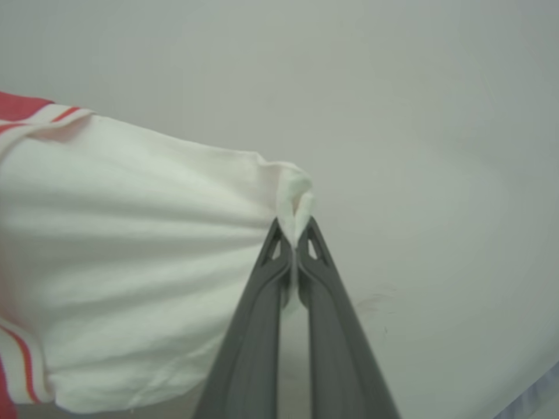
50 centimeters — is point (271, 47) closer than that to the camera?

Yep.

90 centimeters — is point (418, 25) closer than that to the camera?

Yep.

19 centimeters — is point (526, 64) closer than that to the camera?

Nope.

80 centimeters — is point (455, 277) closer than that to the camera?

Yep.

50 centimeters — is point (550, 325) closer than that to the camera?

Nope.

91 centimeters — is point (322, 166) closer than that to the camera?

Yep.

